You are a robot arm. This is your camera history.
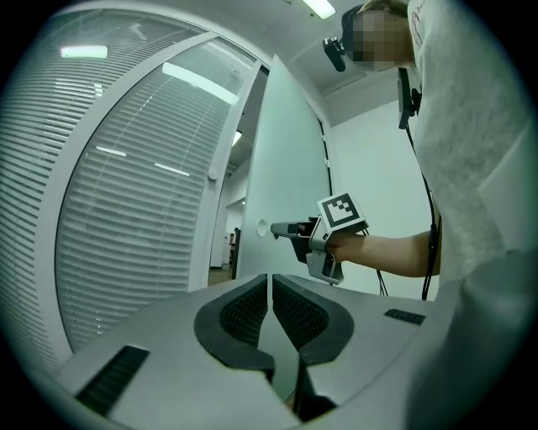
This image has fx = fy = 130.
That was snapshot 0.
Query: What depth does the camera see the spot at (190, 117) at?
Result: 328 millimeters
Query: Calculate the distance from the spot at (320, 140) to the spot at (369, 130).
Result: 627 millimeters
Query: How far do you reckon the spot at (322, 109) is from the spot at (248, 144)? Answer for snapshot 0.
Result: 2128 millimeters
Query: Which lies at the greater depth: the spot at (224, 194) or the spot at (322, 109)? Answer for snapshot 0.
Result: the spot at (224, 194)
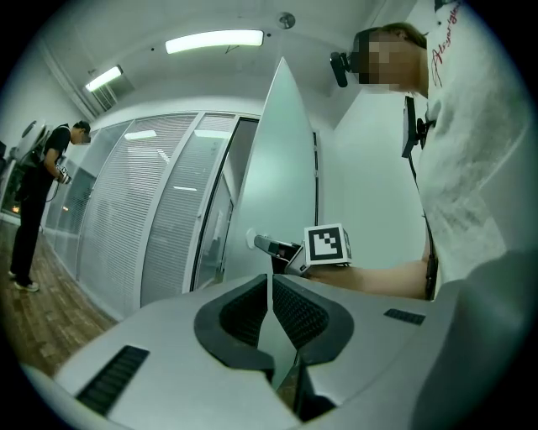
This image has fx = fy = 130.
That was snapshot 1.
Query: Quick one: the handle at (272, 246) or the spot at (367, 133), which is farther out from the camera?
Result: the spot at (367, 133)
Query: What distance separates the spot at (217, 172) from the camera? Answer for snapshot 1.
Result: 971 millimeters
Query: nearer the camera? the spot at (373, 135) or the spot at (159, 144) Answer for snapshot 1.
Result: the spot at (373, 135)
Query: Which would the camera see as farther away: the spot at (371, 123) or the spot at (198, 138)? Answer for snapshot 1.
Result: the spot at (198, 138)
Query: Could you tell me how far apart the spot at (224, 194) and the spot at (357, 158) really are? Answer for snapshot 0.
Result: 3623 millimeters
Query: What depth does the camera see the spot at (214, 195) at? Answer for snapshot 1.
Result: 934 millimeters
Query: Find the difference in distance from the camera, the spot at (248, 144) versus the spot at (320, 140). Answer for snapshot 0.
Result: 2000 millimeters
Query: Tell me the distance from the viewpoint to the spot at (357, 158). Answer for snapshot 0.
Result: 1065 millimeters
